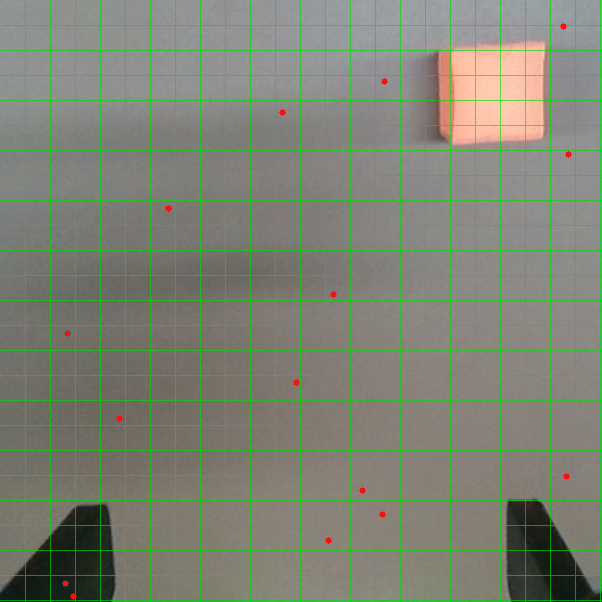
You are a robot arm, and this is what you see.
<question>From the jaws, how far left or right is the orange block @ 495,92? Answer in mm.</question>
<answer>106 mm to the right</answer>
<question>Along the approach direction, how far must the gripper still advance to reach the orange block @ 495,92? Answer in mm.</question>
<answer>Approx. 296 mm</answer>
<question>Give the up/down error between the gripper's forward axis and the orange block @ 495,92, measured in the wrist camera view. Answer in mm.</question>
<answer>142 mm up</answer>
